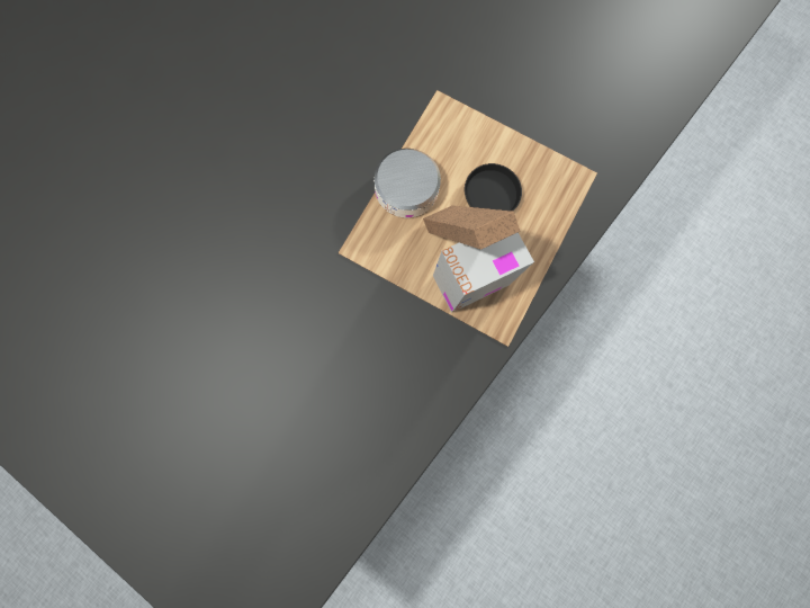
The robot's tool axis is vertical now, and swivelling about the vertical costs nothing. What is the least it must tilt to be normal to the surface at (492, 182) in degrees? 0
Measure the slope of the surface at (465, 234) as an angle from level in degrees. 90
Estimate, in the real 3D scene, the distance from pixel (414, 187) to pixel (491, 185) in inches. 4.4
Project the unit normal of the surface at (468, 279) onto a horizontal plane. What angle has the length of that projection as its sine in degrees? 0
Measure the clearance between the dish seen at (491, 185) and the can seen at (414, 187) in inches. 1.3
